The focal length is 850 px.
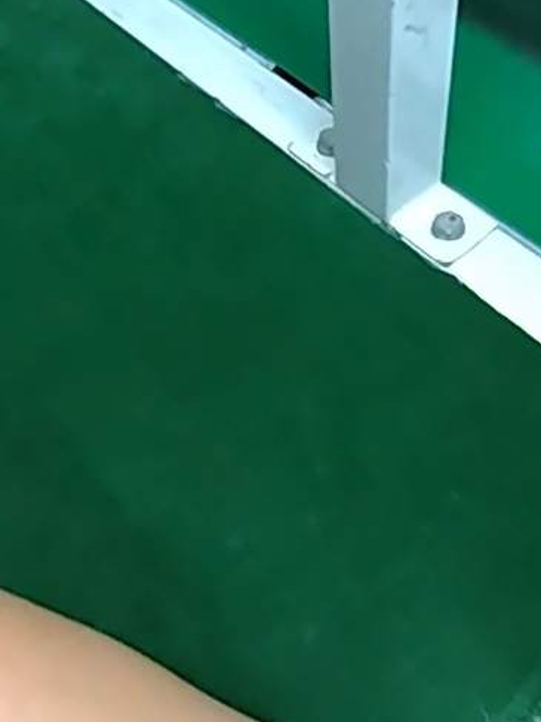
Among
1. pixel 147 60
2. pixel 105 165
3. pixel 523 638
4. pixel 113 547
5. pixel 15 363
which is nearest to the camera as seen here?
pixel 523 638

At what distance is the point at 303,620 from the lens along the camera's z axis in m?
0.316

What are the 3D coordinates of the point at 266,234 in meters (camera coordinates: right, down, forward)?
(-0.002, -0.063, 0.422)

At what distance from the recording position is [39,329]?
1.317 feet

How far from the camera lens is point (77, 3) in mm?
550

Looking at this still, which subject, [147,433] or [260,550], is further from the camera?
[147,433]

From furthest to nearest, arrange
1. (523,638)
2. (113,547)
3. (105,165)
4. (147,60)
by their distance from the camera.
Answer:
(147,60), (105,165), (113,547), (523,638)

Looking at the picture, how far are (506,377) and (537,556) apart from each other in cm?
7.6

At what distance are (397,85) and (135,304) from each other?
15.8 centimetres

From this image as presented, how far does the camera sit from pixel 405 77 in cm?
34.9

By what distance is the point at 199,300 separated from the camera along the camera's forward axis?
40.1 cm

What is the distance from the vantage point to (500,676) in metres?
0.301

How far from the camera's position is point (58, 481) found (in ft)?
1.167

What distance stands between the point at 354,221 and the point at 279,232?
0.038 m

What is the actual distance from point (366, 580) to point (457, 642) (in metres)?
0.038

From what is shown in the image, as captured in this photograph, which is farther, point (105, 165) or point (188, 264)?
point (105, 165)

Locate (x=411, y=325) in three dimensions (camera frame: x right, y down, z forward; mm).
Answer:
(64, -16, 380)

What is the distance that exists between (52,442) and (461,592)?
17.5cm

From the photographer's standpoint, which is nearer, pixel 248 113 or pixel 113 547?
pixel 113 547

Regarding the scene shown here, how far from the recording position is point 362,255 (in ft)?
1.332

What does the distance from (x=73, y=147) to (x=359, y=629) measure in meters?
0.300

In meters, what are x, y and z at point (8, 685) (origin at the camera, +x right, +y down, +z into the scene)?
(-0.070, 0.086, 0.247)

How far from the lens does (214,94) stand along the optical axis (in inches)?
19.22
